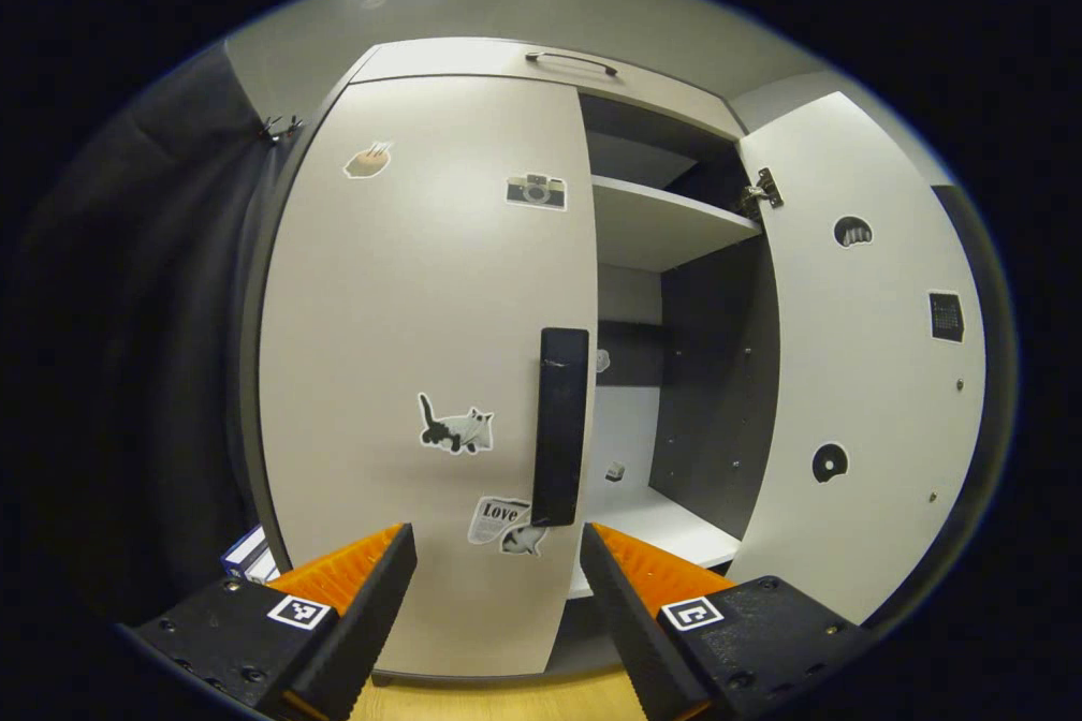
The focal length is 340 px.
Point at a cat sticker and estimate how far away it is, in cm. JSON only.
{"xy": [461, 435], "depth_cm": 23.2}
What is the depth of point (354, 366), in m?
0.221
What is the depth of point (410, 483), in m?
0.231
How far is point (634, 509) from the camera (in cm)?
49.1
